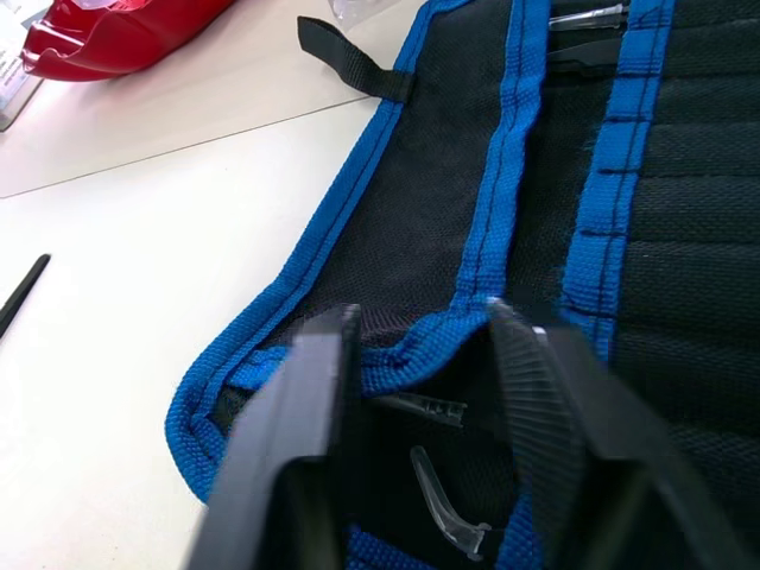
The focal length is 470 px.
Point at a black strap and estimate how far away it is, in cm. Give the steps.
Location: (321, 38)
Edge pixels: (341, 77), (358, 49)
Size in pixels = sqrt((358 - 341)^2 + (77 - 49)^2) = 33 px
Physical size: about 1.4 cm
Distance = focal length * physical size / size in pixels = 470 * 1.4 / 33 = 19.9 cm
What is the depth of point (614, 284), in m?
0.099
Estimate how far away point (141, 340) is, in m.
0.179
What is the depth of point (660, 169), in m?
0.111
